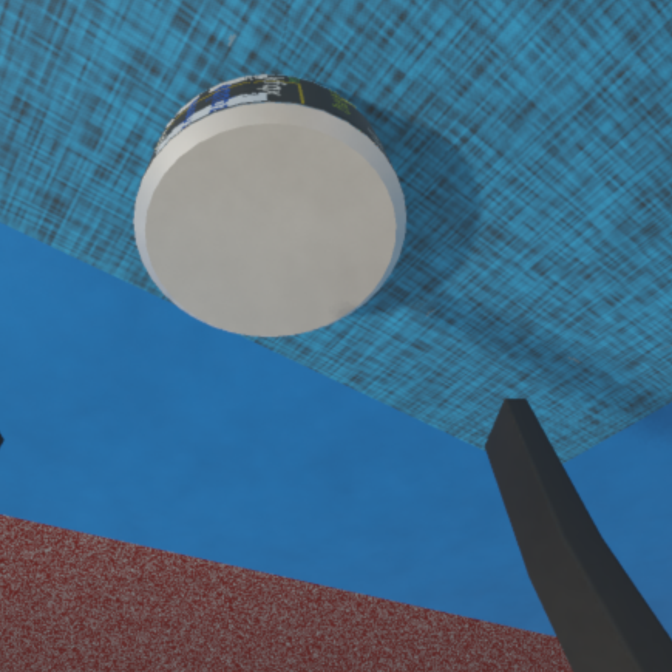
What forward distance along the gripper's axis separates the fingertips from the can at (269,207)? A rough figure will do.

7 cm

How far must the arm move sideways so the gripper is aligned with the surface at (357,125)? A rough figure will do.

right by 3 cm

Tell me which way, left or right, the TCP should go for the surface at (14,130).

left

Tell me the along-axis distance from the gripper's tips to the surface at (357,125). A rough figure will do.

8 cm

